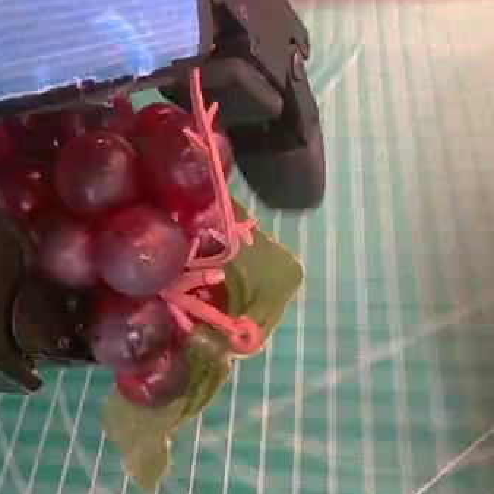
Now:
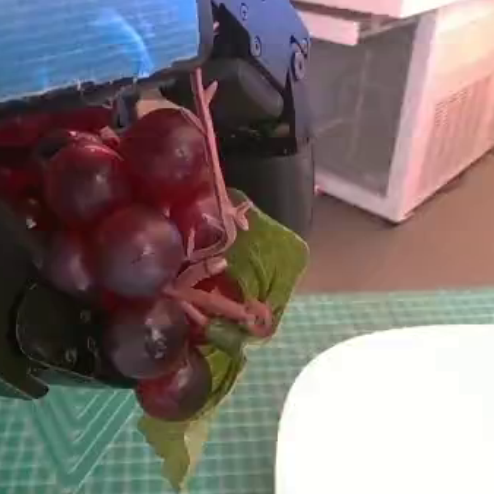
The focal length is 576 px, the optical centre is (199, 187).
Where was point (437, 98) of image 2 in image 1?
out of view
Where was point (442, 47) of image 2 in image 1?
out of view
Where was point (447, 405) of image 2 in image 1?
out of view
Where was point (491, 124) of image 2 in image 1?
out of view
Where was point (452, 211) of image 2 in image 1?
out of view
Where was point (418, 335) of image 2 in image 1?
out of view
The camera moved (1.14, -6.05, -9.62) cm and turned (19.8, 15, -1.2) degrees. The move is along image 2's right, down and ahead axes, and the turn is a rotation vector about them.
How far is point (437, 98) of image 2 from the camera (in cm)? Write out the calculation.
Same point in image 1: out of view, so can't triangulate
Depth ~ 177.1 cm
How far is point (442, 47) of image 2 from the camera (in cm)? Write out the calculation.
Same point in image 1: out of view, so can't triangulate
Depth ~ 164.0 cm
